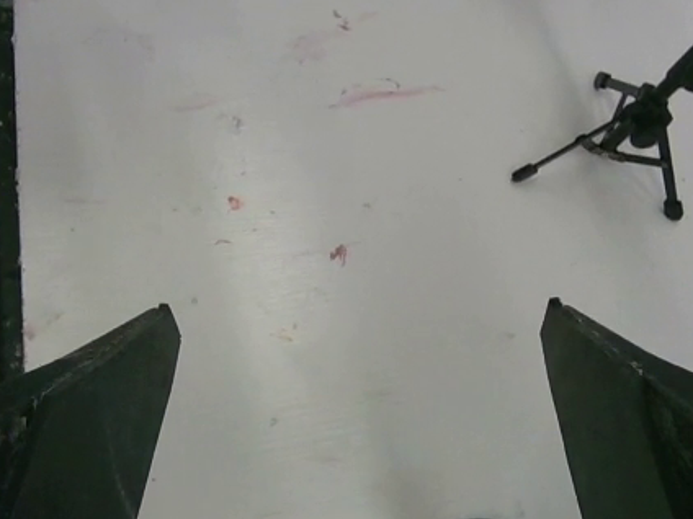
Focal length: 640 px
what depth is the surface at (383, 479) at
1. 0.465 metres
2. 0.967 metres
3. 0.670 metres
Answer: 1.
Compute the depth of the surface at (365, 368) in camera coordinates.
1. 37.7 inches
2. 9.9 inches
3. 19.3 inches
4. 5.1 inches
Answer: 3.
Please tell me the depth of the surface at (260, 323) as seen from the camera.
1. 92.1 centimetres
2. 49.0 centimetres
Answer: 2.
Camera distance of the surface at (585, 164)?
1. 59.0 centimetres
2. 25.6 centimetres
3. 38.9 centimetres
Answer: 1.
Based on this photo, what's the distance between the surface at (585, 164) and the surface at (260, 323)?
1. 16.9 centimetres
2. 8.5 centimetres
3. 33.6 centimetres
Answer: 3.
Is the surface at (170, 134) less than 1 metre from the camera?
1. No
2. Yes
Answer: 2.
